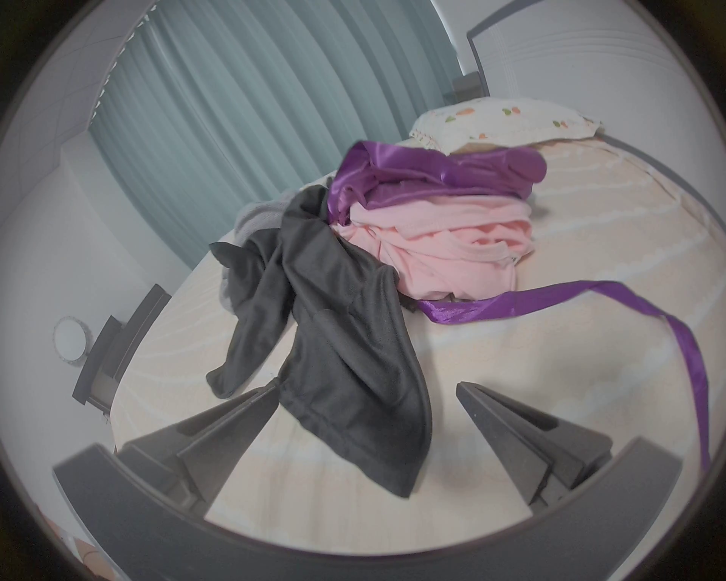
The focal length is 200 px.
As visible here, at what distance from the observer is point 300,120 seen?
989 millimetres

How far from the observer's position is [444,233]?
14.6cm

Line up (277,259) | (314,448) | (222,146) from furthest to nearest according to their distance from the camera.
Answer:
(222,146) → (277,259) → (314,448)

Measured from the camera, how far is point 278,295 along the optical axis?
22.4 cm

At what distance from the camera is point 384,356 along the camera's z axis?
5.44 inches

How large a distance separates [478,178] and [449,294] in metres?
0.108

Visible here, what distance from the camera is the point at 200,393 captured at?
0.718ft

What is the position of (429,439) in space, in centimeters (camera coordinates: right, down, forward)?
(3.9, 8.7, 9.4)

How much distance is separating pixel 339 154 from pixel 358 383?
4.694ft

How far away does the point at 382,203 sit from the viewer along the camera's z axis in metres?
0.178

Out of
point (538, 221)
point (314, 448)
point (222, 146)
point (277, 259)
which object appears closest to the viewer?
point (314, 448)

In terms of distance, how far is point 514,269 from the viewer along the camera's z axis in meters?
0.140

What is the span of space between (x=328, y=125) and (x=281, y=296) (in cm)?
133.3

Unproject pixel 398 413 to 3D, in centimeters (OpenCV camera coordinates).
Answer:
(2.4, 7.9, 11.4)

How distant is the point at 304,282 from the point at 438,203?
15.2 cm

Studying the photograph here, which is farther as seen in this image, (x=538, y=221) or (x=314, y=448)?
(x=538, y=221)

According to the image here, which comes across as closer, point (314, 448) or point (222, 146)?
point (314, 448)

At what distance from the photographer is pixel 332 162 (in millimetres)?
1199

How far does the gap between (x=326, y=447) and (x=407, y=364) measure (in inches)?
3.43

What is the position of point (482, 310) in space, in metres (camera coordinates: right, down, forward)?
(0.090, 0.015, 0.133)

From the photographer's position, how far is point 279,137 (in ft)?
3.500

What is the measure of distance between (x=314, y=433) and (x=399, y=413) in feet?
0.224
